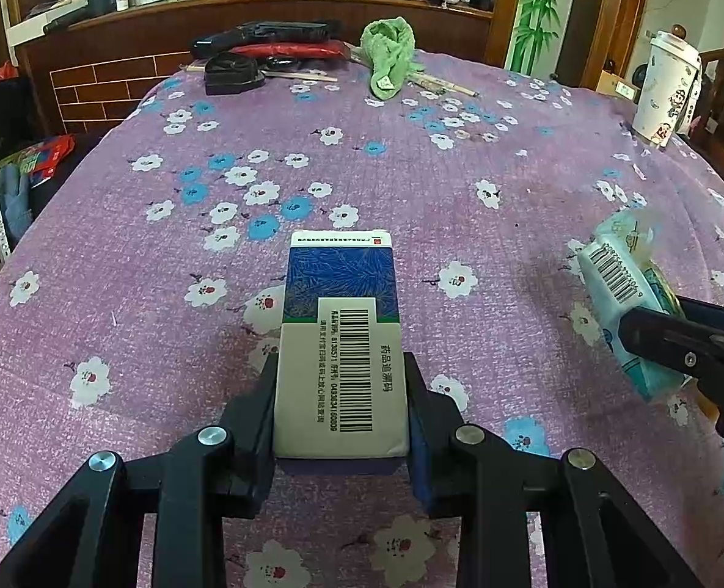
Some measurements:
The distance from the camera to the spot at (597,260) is 138 millimetres.
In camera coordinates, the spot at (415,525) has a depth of 118 millimetres.
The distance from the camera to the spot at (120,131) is 273 millimetres.
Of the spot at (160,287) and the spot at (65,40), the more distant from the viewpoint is the spot at (65,40).
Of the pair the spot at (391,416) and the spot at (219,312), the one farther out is the spot at (219,312).
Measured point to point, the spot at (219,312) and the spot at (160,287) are 38 millimetres apart.
